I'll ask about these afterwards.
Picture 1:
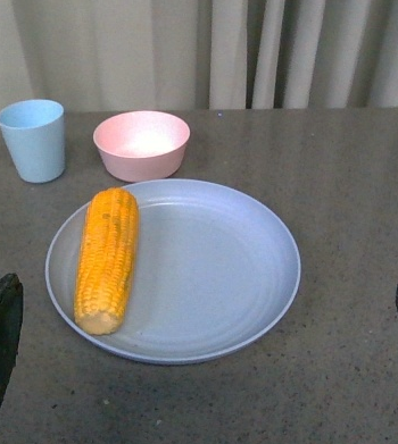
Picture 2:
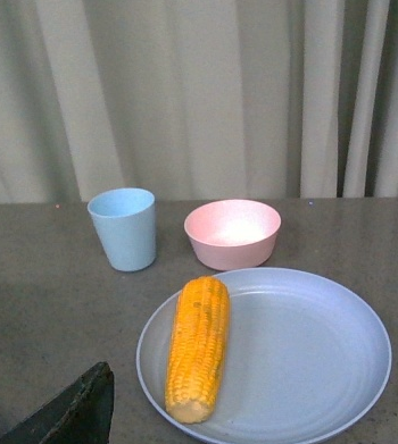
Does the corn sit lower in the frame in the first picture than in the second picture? no
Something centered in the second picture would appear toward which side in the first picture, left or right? left
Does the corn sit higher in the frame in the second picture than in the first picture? no
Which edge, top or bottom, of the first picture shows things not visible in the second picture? bottom
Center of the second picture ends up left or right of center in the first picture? left
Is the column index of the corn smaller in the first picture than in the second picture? yes
